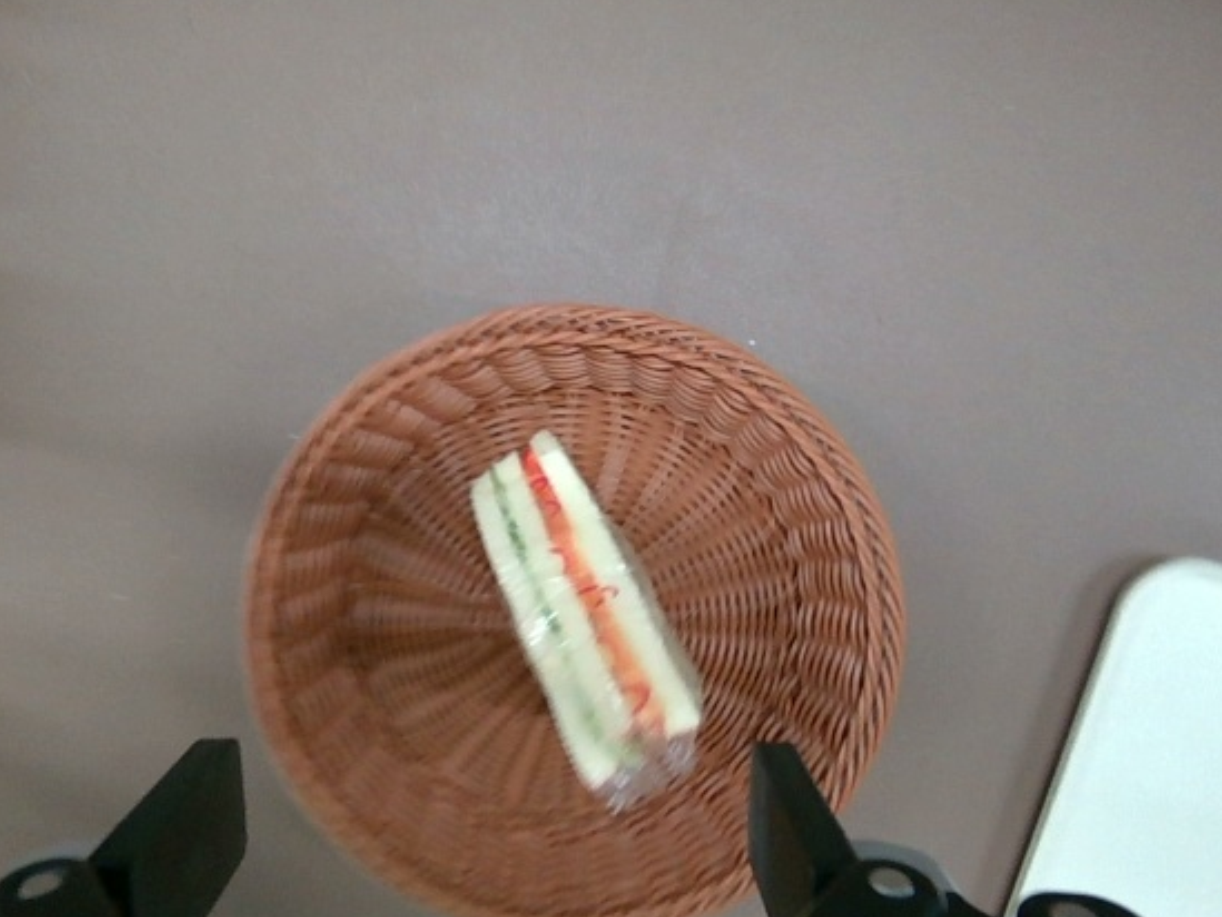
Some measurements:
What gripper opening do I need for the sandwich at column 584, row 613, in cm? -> 5.5 centimetres
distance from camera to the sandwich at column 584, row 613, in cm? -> 33.6 centimetres
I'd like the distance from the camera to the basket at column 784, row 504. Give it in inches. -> 15.9 inches
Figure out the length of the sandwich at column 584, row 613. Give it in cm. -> 15.4 centimetres
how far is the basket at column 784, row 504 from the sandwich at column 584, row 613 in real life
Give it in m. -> 0.123 metres
